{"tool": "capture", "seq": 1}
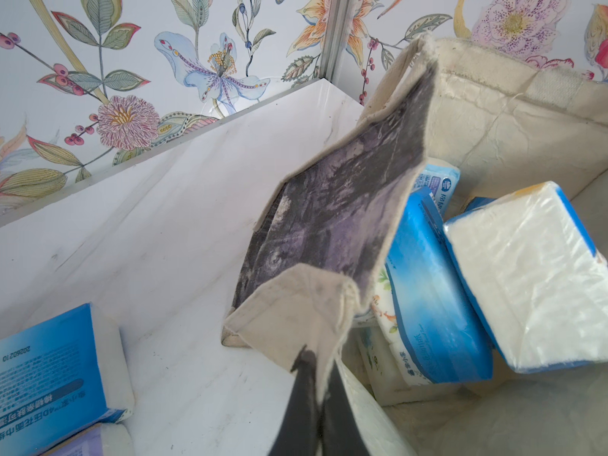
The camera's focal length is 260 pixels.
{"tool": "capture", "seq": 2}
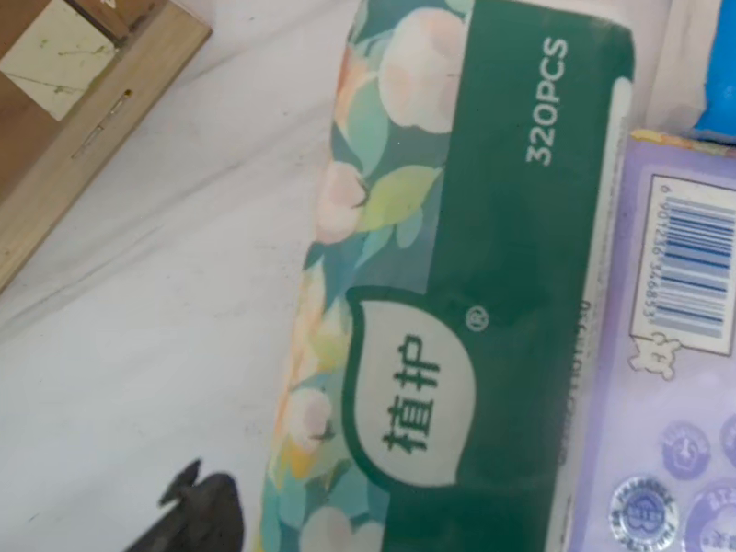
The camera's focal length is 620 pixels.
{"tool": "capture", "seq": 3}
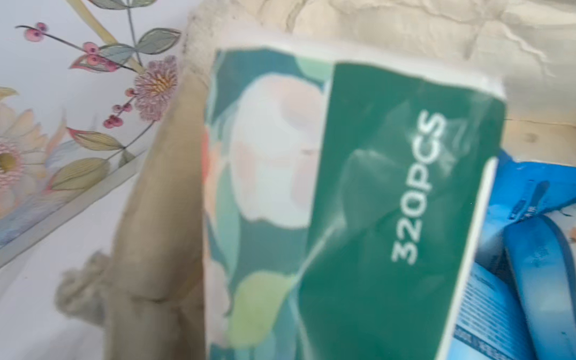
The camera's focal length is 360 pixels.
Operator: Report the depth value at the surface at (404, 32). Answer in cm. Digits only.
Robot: 17
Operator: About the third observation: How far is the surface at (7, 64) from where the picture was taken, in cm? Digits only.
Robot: 35
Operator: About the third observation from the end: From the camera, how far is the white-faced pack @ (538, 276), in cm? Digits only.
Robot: 13
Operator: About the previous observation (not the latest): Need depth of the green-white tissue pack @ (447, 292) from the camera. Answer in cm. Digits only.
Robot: 11
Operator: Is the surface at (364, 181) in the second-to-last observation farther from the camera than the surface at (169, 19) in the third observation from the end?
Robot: No
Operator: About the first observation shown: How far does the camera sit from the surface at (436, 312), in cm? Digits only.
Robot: 16
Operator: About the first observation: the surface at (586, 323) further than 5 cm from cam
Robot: Yes
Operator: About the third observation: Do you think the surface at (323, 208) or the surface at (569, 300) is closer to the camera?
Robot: surface at (323, 208)
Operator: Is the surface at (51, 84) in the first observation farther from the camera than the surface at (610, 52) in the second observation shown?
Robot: Yes
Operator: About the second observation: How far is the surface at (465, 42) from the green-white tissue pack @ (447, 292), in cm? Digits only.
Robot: 4
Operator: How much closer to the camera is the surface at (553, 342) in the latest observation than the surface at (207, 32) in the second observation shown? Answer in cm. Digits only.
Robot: 5
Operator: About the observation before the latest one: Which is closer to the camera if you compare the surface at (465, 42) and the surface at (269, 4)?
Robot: surface at (465, 42)
